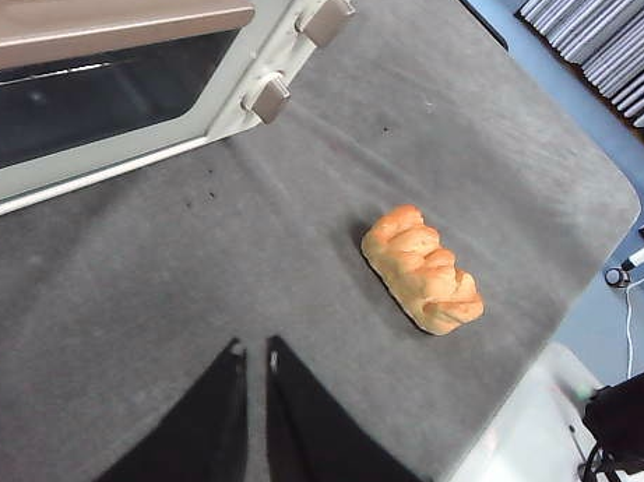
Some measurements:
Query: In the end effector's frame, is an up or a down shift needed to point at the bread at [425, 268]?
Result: down
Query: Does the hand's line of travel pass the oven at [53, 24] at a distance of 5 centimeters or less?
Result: no
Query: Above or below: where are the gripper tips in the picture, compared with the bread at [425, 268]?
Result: below
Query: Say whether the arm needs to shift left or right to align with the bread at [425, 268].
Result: right
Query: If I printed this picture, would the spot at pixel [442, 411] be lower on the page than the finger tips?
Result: yes
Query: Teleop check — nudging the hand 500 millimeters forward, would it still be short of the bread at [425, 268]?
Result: no
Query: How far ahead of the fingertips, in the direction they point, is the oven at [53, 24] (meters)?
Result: 0.117 meters
